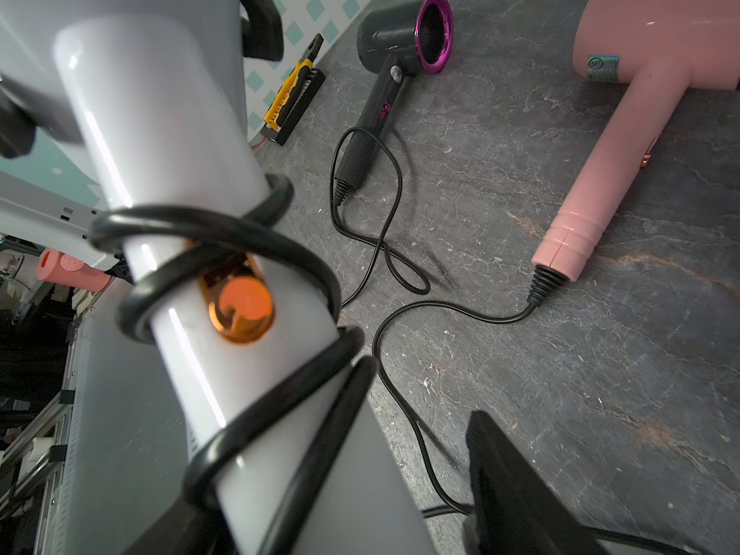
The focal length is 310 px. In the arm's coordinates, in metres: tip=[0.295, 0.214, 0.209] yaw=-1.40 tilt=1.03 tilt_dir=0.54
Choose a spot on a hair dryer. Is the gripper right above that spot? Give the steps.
Hair dryer: pixel (146, 120)
Going straight down, the gripper lands at: (360, 446)
Error right in the image: about -0.003 m
Error up in the image: about 0.053 m
Image right, in the arm's axes = (cos(yaw), sin(yaw)) = (cos(-1.40), sin(-1.40)) = (0.170, -0.985)
Image up, in the arm's axes = (-sin(yaw), cos(yaw)) = (0.985, 0.170)
Move = error right * image right + error up * image up = -0.003 * (0.170, -0.985) + 0.053 * (0.985, 0.170) = (0.052, 0.012) m
New position = tip + move = (0.295, 0.214) + (0.052, 0.012) = (0.347, 0.226) m
Length of the move = sqrt(0.052^2 + 0.012^2) = 0.053 m
Lined up (within 0.02 m)? 0.053 >= 0.02, so no
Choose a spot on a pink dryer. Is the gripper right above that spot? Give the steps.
Pink dryer: pixel (641, 120)
Going straight down, the gripper lands at: (360, 446)
Error right in the image: about 0.152 m
Error up in the image: about 0.197 m
Image right, in the arm's axes = (cos(yaw), sin(yaw)) = (cos(-1.40), sin(-1.40)) = (0.170, -0.985)
Image up, in the arm's axes = (-sin(yaw), cos(yaw)) = (0.985, 0.170)
Move = error right * image right + error up * image up = 0.152 * (0.170, -0.985) + 0.197 * (0.985, 0.170) = (0.220, -0.116) m
New position = tip + move = (0.295, 0.214) + (0.220, -0.116) = (0.515, 0.098) m
Length of the move = sqrt(0.220^2 + (-0.116)^2) = 0.249 m
Lined up (within 0.02 m)? 0.249 >= 0.02, so no
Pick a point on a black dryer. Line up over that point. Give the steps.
Black dryer: pixel (385, 87)
Going straight down, the gripper lands at: (360, 446)
Error right in the image: about -0.050 m (measured in the arm's xy plane; from this camera angle, the point appears right of the landing spot)
Error up in the image: about 0.375 m
Image right, in the arm's axes = (cos(yaw), sin(yaw)) = (cos(-1.40), sin(-1.40)) = (0.170, -0.985)
Image up, in the arm's axes = (-sin(yaw), cos(yaw)) = (0.985, 0.170)
Move = error right * image right + error up * image up = -0.050 * (0.170, -0.985) + 0.375 * (0.985, 0.170) = (0.361, 0.113) m
New position = tip + move = (0.295, 0.214) + (0.361, 0.113) = (0.656, 0.327) m
Length of the move = sqrt(0.361^2 + 0.113^2) = 0.378 m
Lined up before moving (within 0.02 m)? 0.378 >= 0.02, so no
